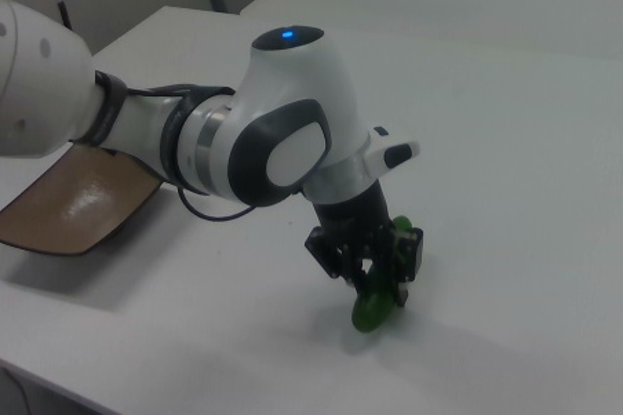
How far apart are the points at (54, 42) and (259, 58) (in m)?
0.220
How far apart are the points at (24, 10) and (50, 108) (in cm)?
7.0
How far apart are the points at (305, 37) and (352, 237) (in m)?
0.228
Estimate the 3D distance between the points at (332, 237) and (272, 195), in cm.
15.4
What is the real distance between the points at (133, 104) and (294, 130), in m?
0.150
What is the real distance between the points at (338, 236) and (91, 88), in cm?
34.8
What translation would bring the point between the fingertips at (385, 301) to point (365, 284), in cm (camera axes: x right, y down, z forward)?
-2.2, -1.9, -0.1
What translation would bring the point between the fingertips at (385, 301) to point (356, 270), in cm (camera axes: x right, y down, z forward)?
-3.2, -3.8, -1.4
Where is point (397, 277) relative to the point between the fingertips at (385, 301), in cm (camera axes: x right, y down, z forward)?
1.6, -3.7, -4.1
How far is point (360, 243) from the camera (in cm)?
91.2
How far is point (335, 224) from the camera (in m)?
0.867
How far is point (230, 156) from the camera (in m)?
0.723
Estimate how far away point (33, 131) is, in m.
0.564
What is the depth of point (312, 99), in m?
0.779
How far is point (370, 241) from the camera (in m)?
0.905
